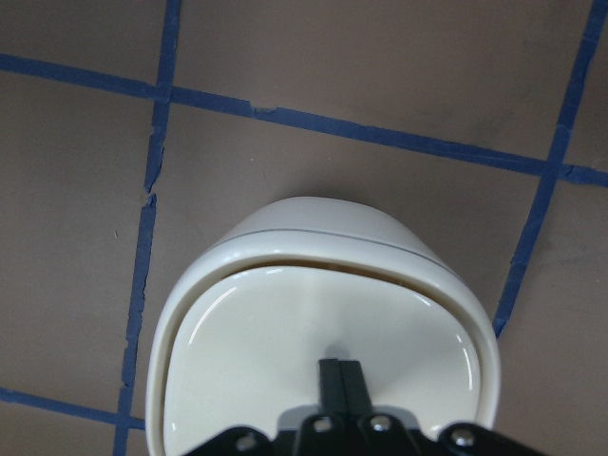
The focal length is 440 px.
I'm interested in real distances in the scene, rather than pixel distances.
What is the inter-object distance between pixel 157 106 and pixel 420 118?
0.162 metres

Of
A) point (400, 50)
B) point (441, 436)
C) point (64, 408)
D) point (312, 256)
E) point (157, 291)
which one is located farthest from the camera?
point (64, 408)

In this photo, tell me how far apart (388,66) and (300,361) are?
0.606 feet

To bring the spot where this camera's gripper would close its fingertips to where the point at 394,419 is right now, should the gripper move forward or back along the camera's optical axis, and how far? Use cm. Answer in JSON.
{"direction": "back", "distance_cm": 4.4}

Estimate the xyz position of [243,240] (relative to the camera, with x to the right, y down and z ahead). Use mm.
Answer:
(-23, 5, 151)

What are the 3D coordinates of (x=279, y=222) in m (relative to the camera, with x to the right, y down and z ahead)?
(-0.014, -0.001, 0.200)

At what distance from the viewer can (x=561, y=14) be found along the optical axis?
0.821 ft

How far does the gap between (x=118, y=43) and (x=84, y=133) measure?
0.060 meters

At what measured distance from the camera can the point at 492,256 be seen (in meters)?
0.284

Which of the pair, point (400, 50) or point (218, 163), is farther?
point (218, 163)

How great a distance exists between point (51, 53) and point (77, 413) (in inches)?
9.99

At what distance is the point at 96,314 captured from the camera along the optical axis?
308 mm

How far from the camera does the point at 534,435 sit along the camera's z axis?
311 mm

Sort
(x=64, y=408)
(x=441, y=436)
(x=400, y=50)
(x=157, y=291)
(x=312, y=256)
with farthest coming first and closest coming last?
(x=64, y=408) → (x=157, y=291) → (x=400, y=50) → (x=312, y=256) → (x=441, y=436)

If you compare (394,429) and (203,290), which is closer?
(394,429)

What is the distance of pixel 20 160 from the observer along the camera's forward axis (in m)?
0.285

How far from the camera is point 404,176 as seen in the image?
275 millimetres

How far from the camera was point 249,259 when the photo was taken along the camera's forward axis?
14.8cm

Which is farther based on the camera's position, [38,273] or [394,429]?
[38,273]

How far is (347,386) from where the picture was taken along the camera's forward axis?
0.137 m

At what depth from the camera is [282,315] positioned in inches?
5.95

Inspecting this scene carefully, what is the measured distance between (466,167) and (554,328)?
4.93 inches

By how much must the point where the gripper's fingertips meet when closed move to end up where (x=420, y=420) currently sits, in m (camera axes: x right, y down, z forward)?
(0.030, 0.012, 0.002)

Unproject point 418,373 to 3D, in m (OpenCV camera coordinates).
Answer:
(0.038, 0.053, 0.155)

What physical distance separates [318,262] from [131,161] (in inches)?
7.36

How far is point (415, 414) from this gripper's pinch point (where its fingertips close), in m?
0.030

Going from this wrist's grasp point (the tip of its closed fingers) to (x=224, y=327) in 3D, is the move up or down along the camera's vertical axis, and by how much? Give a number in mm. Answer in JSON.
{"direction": "up", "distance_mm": 24}
